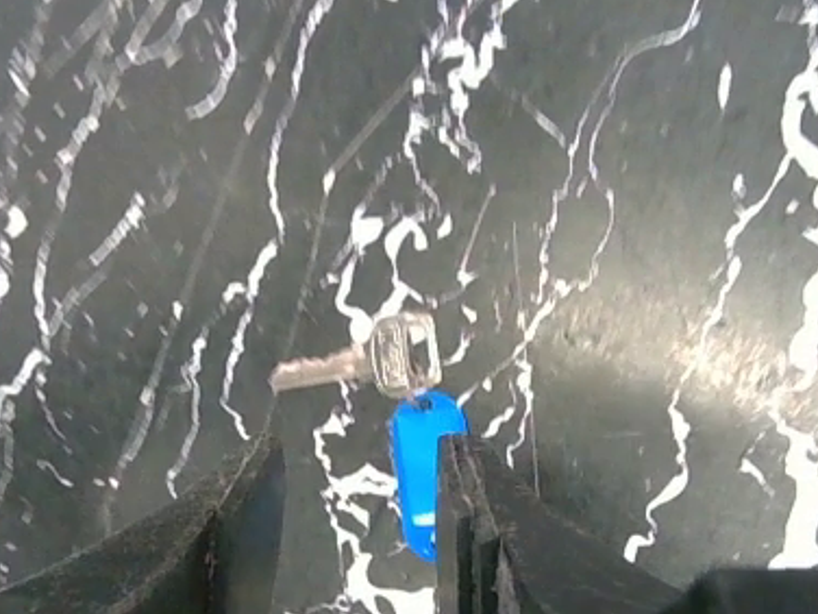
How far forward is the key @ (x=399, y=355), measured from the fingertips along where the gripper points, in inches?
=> Around 3.0 in
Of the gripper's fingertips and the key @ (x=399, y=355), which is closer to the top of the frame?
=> The key @ (x=399, y=355)
